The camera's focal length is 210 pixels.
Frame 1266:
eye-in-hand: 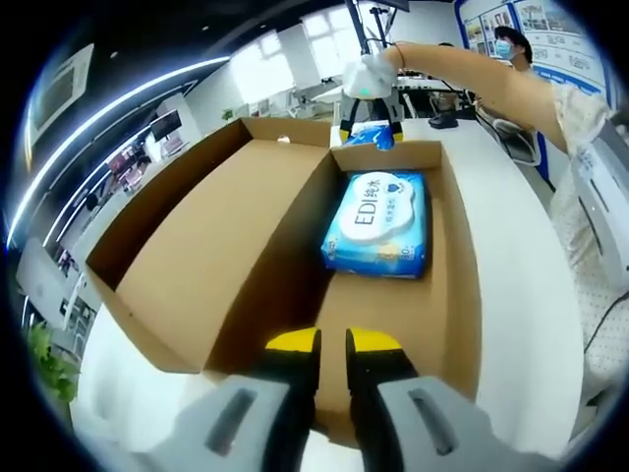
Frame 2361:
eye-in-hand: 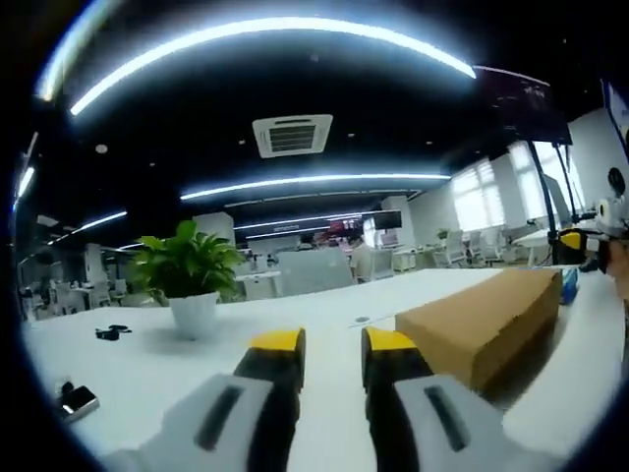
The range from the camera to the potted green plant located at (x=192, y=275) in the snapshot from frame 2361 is 43.8 centimetres.
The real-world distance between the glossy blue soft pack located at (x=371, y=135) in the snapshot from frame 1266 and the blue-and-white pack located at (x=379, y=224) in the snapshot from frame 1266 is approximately 25.5 centimetres.
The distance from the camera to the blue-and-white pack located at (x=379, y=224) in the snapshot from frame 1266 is 19.2 centimetres.
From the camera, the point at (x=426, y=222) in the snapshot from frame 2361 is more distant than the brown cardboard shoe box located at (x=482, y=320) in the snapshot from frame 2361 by 558.5 centimetres.
